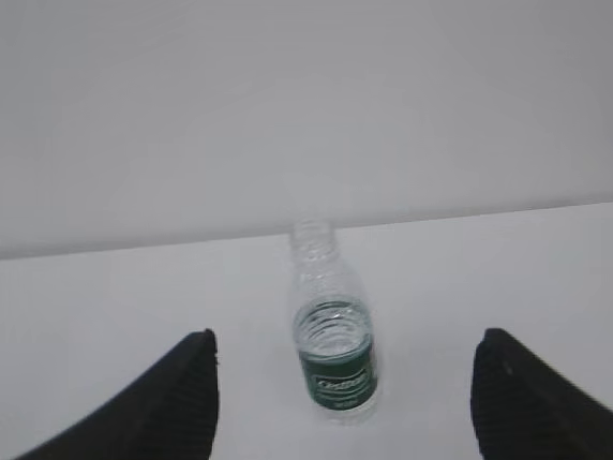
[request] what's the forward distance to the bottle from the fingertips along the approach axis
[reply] roughly 0.203 m
